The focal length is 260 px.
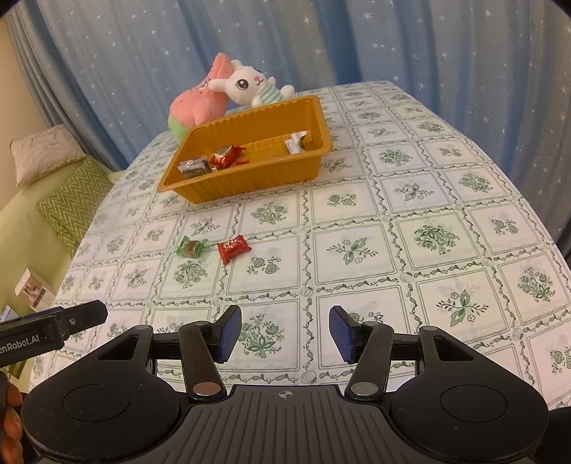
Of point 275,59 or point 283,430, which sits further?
point 275,59

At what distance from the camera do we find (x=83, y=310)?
0.490ft

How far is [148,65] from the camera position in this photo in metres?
0.834

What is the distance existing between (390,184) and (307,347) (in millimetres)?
248

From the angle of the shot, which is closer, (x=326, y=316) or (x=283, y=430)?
(x=283, y=430)

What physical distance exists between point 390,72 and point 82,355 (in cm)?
102.2

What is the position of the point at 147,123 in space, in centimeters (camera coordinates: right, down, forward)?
(-65.2, -52.3, 108.4)

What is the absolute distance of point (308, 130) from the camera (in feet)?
1.653

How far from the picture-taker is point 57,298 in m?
0.369

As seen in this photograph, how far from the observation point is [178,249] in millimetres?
350

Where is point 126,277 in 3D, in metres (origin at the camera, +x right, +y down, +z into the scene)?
(-0.243, 0.067, 0.357)

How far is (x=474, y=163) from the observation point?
34.1 centimetres

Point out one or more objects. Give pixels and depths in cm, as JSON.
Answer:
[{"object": "white wrapper", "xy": [295, 141], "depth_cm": 44.5}, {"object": "dark bar among red wrappers", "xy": [228, 156], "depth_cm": 47.3}]

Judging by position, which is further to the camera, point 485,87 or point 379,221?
point 485,87

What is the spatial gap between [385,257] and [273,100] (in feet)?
1.596

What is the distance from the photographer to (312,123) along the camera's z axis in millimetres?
472

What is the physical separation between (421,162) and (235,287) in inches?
12.91

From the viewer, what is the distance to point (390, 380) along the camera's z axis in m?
0.181
